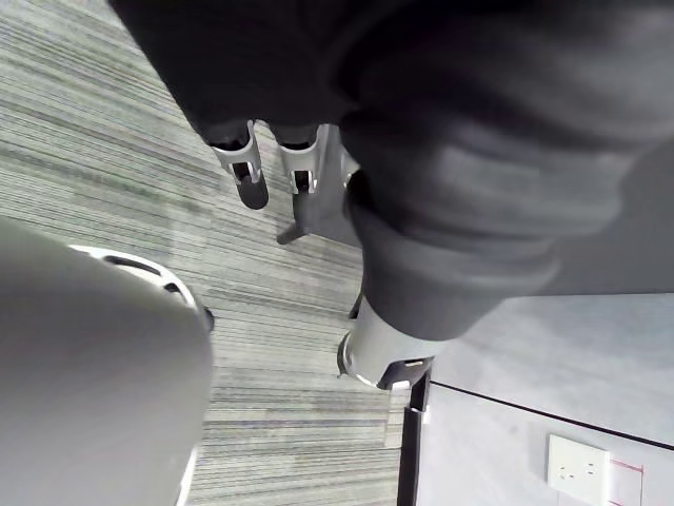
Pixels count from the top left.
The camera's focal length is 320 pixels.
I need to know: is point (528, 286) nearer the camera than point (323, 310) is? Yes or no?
Yes
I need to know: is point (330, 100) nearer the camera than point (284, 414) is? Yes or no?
Yes
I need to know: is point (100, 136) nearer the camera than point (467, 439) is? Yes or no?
Yes
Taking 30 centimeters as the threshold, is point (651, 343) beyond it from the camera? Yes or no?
Yes
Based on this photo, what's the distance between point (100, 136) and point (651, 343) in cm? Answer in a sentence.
They're about 91.2 centimeters apart.
